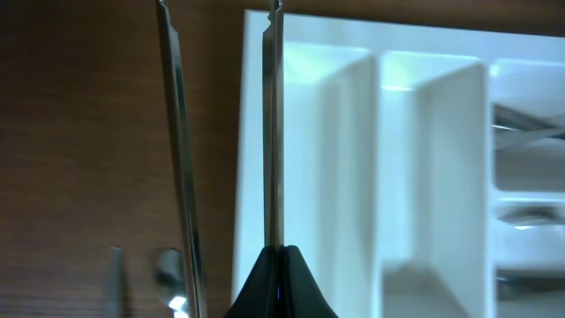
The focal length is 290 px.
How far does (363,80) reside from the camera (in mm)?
212

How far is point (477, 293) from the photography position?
0.658ft

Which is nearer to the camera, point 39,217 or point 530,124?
point 39,217

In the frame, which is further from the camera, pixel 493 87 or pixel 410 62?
pixel 493 87

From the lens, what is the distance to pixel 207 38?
0.791ft

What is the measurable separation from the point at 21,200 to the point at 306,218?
0.733ft

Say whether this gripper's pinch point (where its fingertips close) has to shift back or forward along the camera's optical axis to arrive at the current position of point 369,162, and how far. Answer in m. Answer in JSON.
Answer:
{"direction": "forward", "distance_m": 0.108}

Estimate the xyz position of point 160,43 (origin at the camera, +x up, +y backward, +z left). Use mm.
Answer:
(97, -237, 103)

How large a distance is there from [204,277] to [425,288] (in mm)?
183

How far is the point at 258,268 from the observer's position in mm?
76

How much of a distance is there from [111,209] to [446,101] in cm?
28.3

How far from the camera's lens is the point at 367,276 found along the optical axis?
0.639ft

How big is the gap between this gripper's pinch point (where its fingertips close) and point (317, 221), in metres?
0.148

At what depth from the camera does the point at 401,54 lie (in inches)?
8.01

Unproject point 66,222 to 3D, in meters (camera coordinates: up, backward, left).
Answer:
(-0.049, -0.221, 0.169)

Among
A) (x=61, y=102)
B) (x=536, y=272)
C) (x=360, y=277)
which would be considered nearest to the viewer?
(x=360, y=277)

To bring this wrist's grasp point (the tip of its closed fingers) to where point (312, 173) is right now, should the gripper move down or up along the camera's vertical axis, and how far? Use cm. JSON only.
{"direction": "up", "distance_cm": 2.2}

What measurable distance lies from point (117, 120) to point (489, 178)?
0.936 ft

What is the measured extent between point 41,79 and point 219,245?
0.194 metres

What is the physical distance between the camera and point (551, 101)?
0.261 metres

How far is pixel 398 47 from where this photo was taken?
0.201 metres

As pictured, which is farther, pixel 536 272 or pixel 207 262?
pixel 536 272

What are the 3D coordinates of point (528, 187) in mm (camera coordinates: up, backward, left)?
(-25, -251, -217)

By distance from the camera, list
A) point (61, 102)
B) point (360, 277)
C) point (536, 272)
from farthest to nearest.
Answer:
point (536, 272), point (61, 102), point (360, 277)

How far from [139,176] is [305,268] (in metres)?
0.195

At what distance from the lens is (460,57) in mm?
206

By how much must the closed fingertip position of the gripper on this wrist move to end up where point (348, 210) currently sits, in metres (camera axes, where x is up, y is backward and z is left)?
(-0.006, -0.130, -0.052)
